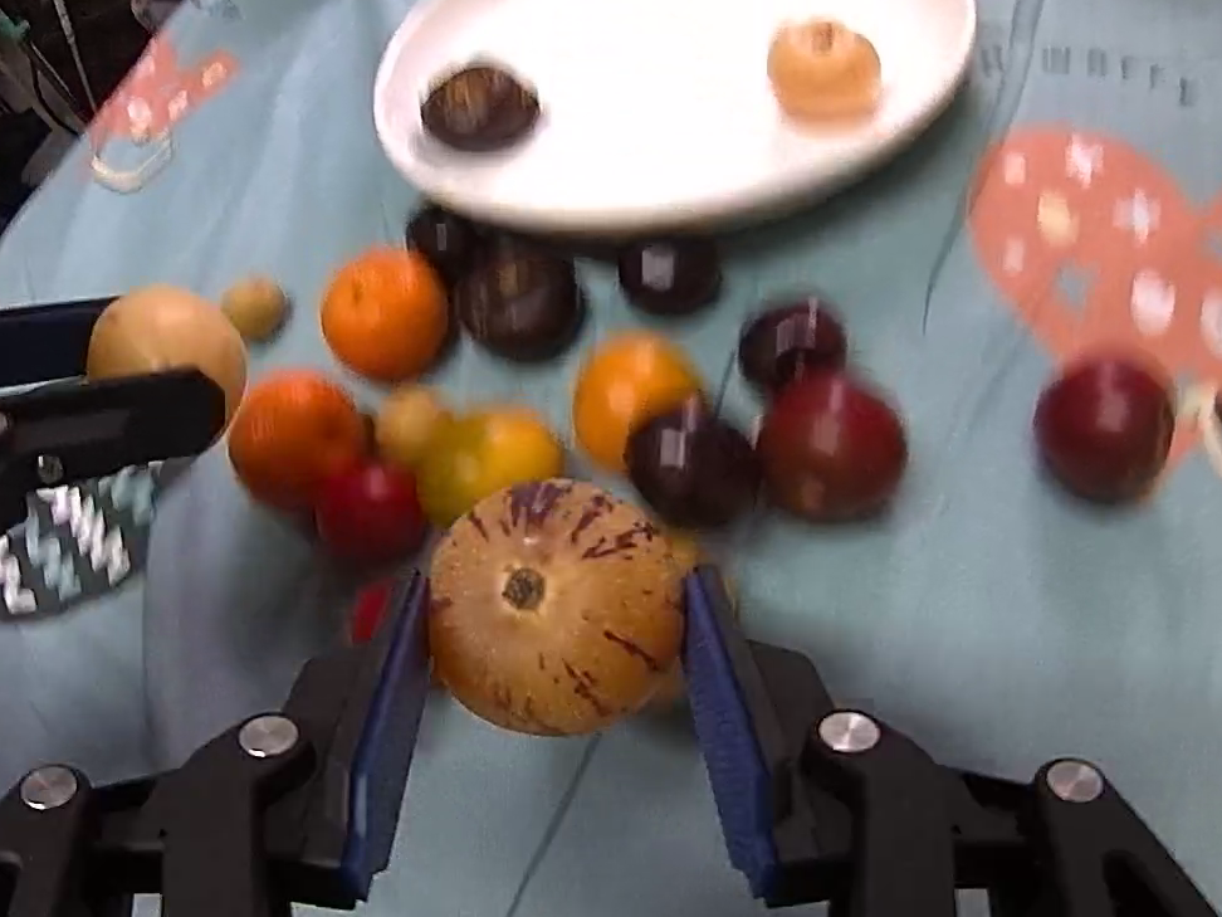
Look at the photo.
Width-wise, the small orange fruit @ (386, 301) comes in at 4.3 cm.
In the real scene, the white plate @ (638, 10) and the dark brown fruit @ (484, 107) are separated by 10.9 cm, point to point.
